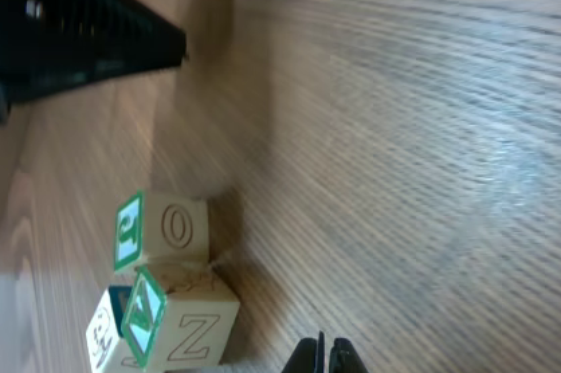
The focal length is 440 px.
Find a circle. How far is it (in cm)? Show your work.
Position in the image: (176, 224)
Endpoints: (177, 205), (177, 248)
Apparent size = 248 - 205 = 43 px
Actual size ~ 1.8 cm
Depth = focal length * actual size / apparent size = 440 * 1.8 / 43 = 18.4 cm
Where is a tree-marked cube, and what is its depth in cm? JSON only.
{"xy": [183, 306], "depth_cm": 15.0}
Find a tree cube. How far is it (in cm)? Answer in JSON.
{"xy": [113, 365], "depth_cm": 17.7}
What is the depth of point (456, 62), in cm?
11.4
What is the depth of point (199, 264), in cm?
18.3
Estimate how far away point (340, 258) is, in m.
0.13
